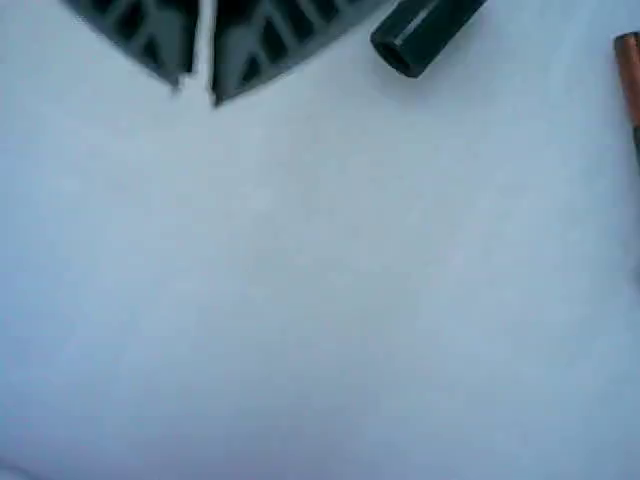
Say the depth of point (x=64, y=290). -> In this image, the depth of point (x=64, y=290) is roughly 303 millimeters.
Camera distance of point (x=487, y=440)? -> The picture puts point (x=487, y=440) at a depth of 287 millimeters.
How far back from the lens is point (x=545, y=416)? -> The depth of point (x=545, y=416) is 287 millimeters.
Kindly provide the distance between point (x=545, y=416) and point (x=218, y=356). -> The straight-line distance between point (x=545, y=416) and point (x=218, y=356) is 211 millimeters.
